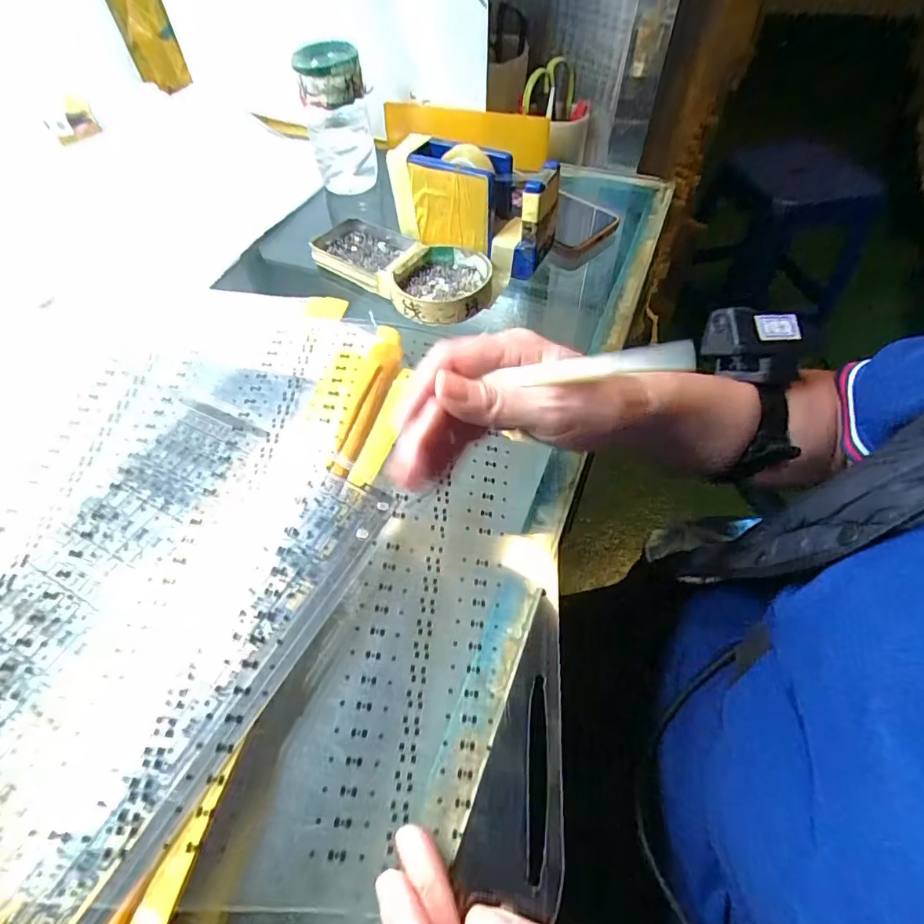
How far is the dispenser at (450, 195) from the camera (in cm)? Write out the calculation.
Endpoints: (389, 176), (513, 176)
Physical span ≈ 10.5 cm
Span in the image = 513 - 389 = 124 px
Focal length ≈ 490 px
Depth = focal length × physical span / span in the image = 490 × 10.5 / 124 = 41.5 cm
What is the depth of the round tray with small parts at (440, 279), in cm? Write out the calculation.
Endpoints: (386, 284), (492, 284)
Physical span ≈ 8.8 cm
Span in the image = 492 - 386 = 106 px
Depth = focal length × physical span / span in the image = 490 × 8.8 / 106 = 40.7 cm
